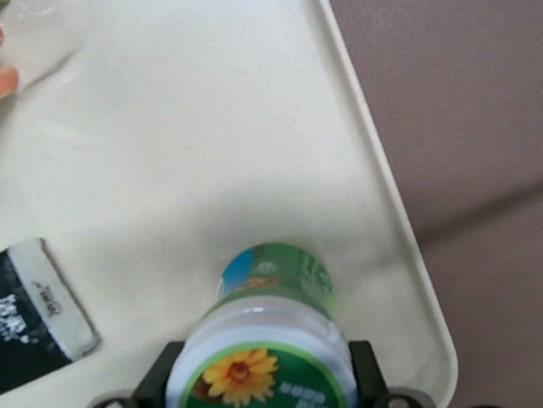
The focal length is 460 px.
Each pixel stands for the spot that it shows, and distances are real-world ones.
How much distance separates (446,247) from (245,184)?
92 millimetres

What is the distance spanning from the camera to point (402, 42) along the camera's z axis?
18.5 centimetres

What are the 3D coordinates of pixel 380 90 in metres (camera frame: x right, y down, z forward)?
(0.045, -0.047, 0.189)

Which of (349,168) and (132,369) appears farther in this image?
(132,369)

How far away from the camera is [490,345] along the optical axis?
20.3cm

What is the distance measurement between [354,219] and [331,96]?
52mm

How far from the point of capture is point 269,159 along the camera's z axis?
0.645 ft

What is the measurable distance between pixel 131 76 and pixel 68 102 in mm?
30

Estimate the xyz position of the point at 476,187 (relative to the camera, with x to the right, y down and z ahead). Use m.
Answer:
(0.088, -0.007, 0.192)

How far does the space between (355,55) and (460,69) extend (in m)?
0.044

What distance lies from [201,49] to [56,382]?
0.551 feet

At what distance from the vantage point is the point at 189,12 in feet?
0.622

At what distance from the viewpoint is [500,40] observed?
181 millimetres

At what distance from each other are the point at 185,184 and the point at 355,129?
0.250 ft

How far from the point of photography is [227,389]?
4.87 inches

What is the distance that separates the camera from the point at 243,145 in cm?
19.7

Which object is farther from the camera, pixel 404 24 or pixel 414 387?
pixel 414 387

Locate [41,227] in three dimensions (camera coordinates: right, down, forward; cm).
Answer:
(-10.2, 1.0, 21.2)

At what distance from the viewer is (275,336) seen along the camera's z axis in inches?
4.77

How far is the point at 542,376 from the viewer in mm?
203

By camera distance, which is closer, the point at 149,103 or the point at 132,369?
the point at 149,103
